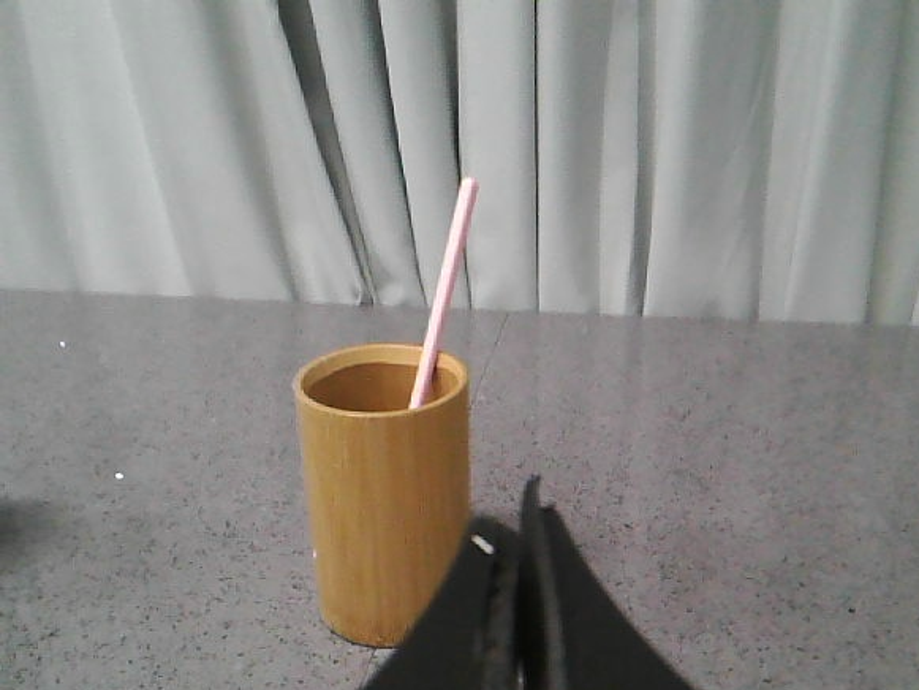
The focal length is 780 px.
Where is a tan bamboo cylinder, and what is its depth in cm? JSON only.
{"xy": [383, 492], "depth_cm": 34.7}
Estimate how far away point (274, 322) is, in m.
0.788
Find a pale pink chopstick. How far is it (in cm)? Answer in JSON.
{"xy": [445, 291], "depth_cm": 37.5}
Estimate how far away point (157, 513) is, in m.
0.492
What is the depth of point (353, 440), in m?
0.337
